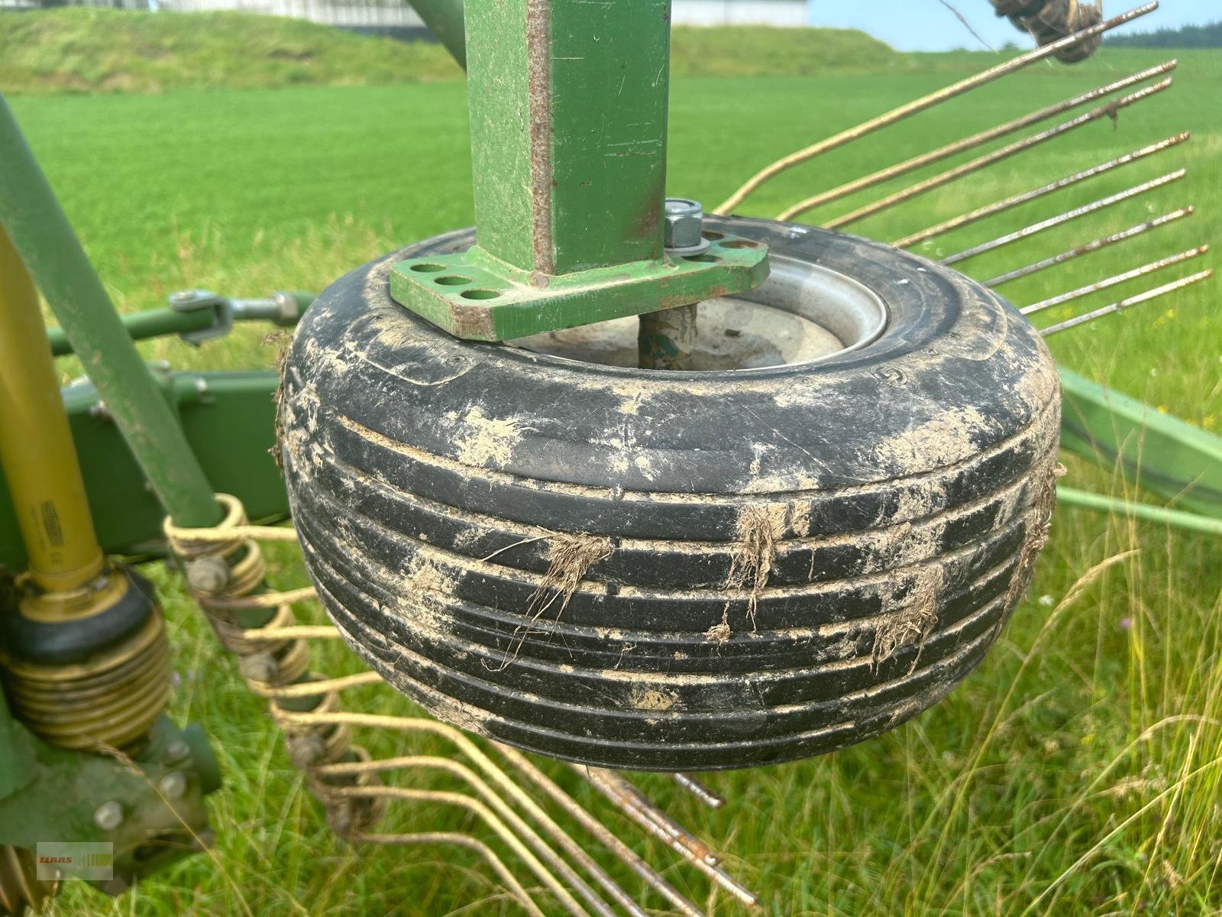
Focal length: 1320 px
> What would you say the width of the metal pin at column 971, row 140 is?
1.0cm
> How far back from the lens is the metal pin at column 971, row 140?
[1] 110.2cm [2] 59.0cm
1
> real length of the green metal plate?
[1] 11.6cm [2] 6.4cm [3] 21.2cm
3
